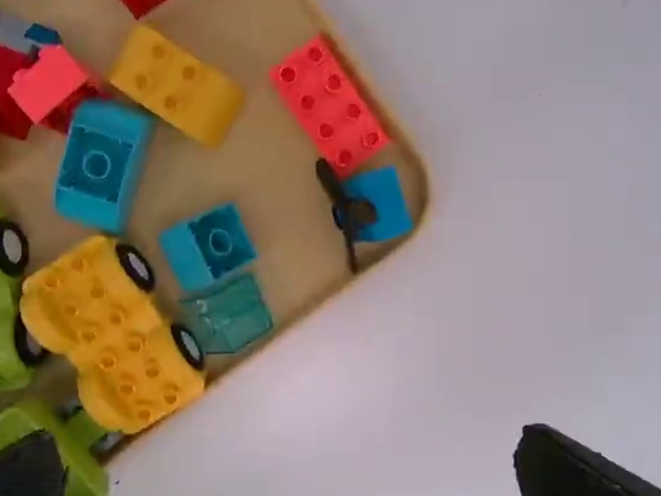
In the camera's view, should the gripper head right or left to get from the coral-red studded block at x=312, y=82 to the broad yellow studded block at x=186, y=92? Left
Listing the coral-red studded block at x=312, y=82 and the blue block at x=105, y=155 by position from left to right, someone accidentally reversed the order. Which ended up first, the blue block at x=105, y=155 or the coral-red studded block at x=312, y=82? The coral-red studded block
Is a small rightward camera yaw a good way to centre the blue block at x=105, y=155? No
